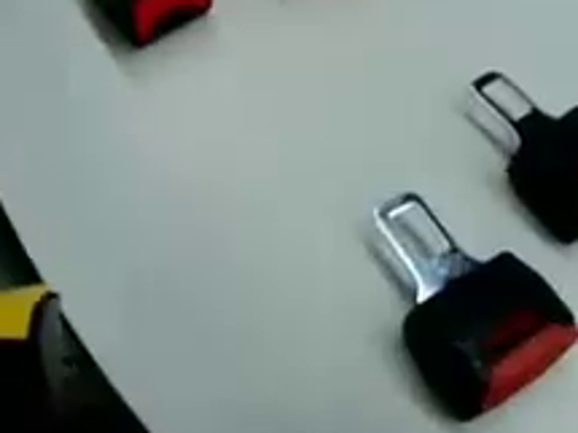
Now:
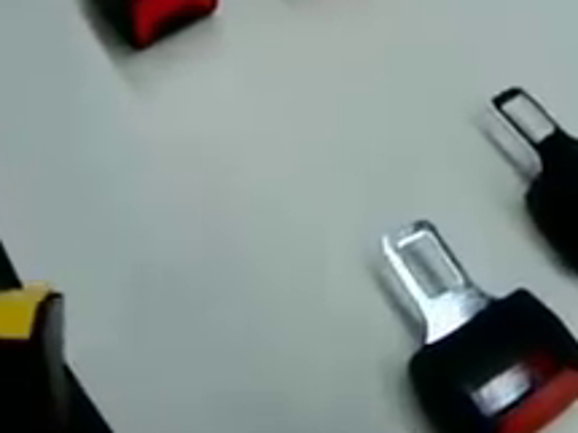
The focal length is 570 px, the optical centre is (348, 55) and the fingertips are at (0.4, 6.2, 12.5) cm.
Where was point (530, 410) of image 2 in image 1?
[519, 364]
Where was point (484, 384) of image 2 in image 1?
[473, 339]
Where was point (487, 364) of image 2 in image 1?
[476, 321]
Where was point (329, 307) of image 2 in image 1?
[323, 278]
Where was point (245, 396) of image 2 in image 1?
[246, 362]
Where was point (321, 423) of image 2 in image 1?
[321, 387]
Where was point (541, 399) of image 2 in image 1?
[528, 354]
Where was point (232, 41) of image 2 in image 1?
[227, 38]
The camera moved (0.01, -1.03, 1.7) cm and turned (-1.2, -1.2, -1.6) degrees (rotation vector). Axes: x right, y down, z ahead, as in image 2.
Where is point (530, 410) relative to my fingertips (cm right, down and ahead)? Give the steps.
Match in image 1: (519, 364)
Lens distortion: too large to triangulate
Estimated depth ≈ 14.3 cm
Right of the camera ≈ 5.6 cm
Down from the camera ≈ 10.8 cm
From the fingertips = (right, down, depth) - fingertips = (5.6, 10.8, 14.3) - (0.4, 6.2, 12.5) = (5.2, 4.6, 1.8) cm
Between the fingers? no
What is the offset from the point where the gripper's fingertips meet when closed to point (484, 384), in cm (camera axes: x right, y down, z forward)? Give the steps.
Match in image 1: (473, 339)
Lens distortion: too large to triangulate
Estimated depth ≈ 14.8 cm
Right of the camera ≈ 4.1 cm
Down from the camera ≈ 9.9 cm
From the fingertips = (right, down, depth) - fingertips = (4.1, 9.9, 14.8) - (0.4, 6.2, 12.5) = (3.7, 3.7, 2.3) cm
Between the fingers? no
